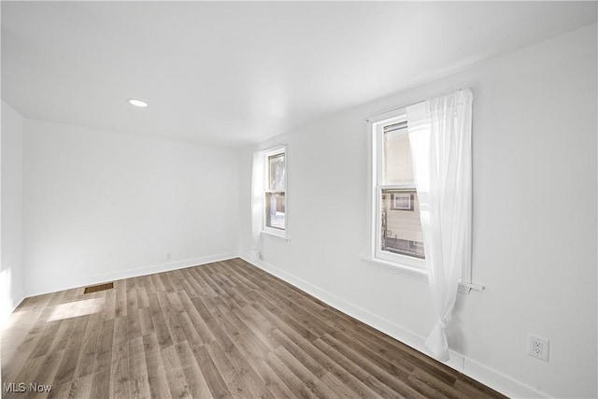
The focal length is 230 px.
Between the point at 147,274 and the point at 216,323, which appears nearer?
the point at 216,323

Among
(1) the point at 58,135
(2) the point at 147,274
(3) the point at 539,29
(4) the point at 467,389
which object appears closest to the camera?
(3) the point at 539,29

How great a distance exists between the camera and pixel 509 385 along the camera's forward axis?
1.60 m

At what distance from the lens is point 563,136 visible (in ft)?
4.63

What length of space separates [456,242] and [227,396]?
1.97 meters

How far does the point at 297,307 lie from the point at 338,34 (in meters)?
2.75

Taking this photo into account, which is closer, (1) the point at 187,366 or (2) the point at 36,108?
(1) the point at 187,366

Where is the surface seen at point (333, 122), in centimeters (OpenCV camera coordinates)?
(42, -95, 286)

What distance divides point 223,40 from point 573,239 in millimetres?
2457

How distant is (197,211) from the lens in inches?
179

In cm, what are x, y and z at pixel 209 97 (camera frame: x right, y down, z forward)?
(-90, -103, 235)

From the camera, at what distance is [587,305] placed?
1.34m

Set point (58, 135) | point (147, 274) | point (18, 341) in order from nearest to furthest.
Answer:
point (18, 341)
point (58, 135)
point (147, 274)

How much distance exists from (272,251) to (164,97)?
274 centimetres

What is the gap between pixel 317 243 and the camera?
3.14 meters

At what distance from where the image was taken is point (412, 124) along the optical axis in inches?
79.7

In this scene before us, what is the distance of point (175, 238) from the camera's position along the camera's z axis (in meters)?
4.30

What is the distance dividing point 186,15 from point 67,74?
56.4 inches

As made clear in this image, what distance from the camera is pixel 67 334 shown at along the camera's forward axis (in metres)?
2.26

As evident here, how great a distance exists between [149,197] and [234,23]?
142 inches

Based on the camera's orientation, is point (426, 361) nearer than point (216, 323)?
Yes

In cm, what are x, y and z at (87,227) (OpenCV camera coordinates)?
(-319, 42, 349)

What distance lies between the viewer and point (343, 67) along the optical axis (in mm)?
1793
